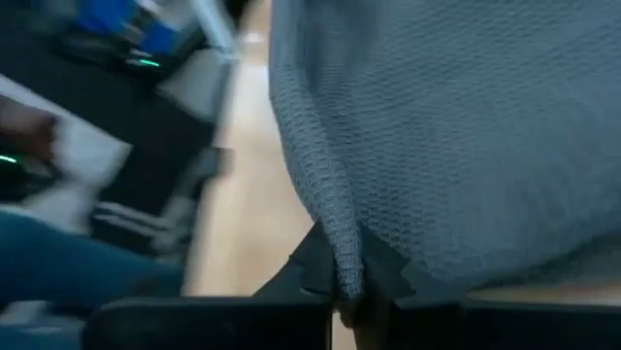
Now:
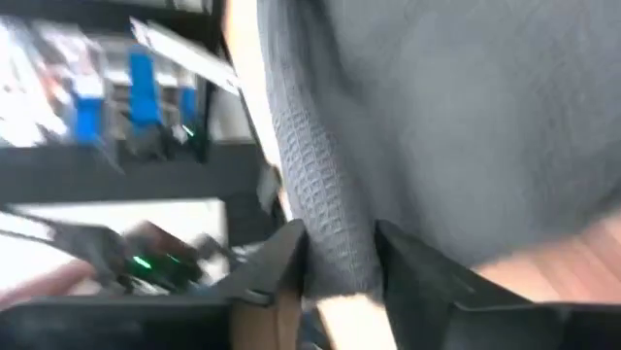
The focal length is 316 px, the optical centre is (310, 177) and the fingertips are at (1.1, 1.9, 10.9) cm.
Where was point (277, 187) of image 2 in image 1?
[213, 172]
